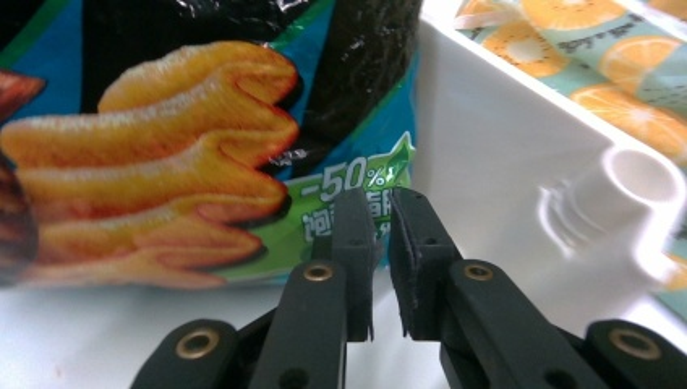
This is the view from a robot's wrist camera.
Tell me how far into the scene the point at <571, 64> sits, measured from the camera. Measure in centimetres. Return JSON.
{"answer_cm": 16.4}

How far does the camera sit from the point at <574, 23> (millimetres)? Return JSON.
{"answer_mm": 162}

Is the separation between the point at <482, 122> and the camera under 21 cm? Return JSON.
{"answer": true}

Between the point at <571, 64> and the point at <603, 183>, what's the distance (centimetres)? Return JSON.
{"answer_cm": 10.8}

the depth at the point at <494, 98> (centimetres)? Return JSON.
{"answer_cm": 10.4}

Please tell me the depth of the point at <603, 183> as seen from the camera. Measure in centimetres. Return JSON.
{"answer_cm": 8.5}

